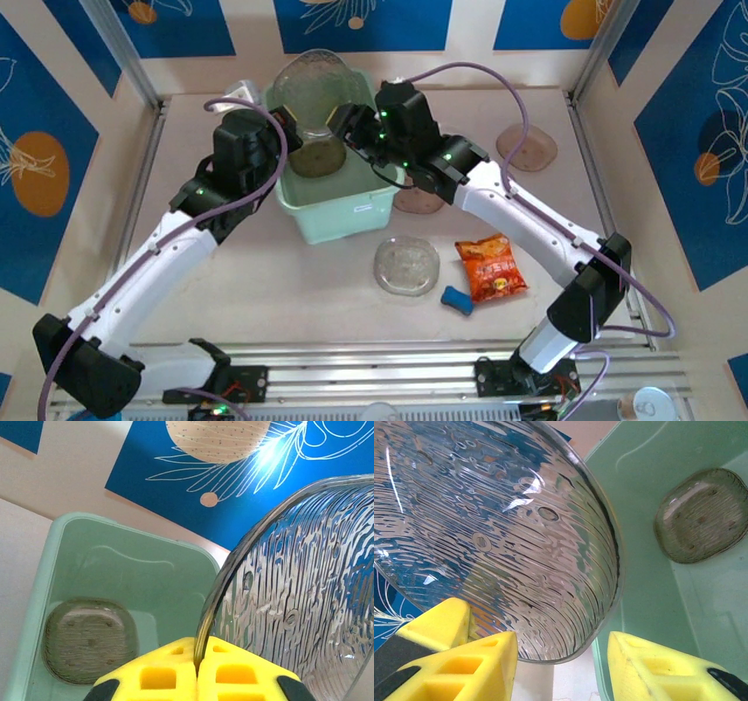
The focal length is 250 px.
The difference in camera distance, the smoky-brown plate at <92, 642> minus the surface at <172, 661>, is 34.8 cm.
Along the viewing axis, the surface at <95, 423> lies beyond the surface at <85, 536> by 6.7 cm.
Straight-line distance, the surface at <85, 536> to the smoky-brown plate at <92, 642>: 18.5 cm.
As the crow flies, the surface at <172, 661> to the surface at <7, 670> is 38.1 cm.
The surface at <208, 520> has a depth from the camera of 54.4 cm.
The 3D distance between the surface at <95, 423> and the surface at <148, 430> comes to 8.7 cm.
